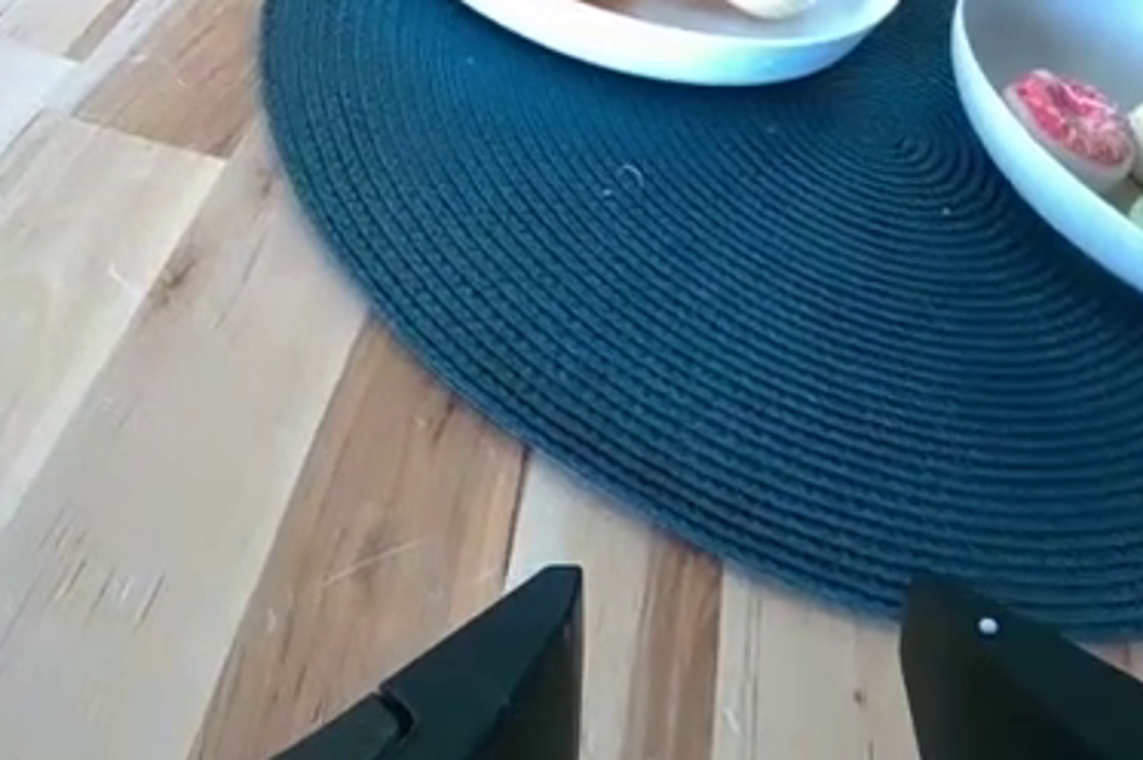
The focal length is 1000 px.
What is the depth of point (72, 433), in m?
0.188
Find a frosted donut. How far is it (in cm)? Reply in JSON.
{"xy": [1067, 114], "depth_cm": 34.4}
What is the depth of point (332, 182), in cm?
24.6
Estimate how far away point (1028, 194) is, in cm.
31.3
